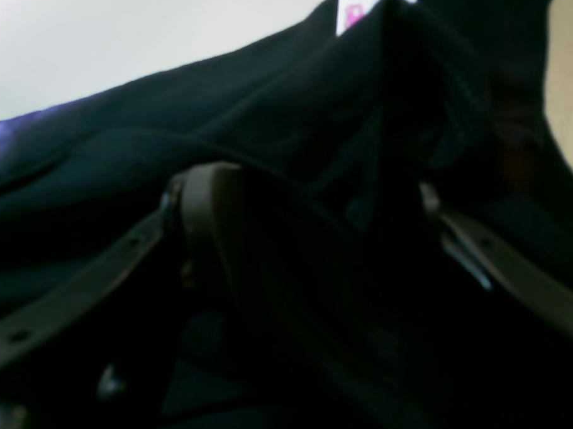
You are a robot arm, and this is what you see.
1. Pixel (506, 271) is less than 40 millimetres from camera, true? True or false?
false
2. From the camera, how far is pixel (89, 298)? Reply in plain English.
Approximately 65 millimetres.
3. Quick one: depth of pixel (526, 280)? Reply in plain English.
Roughly 63 millimetres from the viewpoint.
